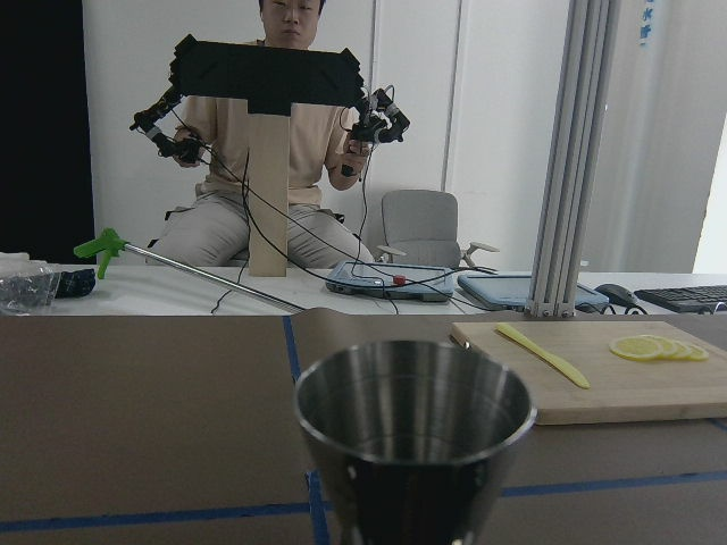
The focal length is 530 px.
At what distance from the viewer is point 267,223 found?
1.293 meters

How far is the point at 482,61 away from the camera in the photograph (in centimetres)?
263.4

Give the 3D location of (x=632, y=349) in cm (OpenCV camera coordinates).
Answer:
(32.0, 8.8, 63.0)

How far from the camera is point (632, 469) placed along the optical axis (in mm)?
427

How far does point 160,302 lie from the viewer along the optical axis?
3.526 ft

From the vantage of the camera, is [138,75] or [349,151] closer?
[349,151]

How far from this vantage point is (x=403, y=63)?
253.6 cm

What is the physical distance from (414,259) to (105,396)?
2.144 metres

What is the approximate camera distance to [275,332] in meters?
0.675

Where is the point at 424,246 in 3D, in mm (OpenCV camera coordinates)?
(298, -141, 2620)

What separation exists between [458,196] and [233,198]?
145.5 cm

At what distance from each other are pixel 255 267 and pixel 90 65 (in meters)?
1.521

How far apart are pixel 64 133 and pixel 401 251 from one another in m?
1.547

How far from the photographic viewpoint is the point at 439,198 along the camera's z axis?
2.656 metres

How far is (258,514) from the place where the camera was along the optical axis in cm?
34.9

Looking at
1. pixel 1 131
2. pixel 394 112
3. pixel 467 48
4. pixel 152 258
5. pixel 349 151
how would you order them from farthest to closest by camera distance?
pixel 467 48, pixel 1 131, pixel 349 151, pixel 394 112, pixel 152 258

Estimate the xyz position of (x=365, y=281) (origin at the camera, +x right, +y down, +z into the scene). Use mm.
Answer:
(2, 13, 1227)

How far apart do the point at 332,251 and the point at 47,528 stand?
1.256m

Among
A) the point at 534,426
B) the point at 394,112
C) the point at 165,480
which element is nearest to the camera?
the point at 165,480

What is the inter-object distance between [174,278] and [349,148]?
0.610 m

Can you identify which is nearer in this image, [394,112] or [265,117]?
[265,117]

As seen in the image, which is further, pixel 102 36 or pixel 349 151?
pixel 102 36

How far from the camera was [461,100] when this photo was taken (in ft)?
8.731
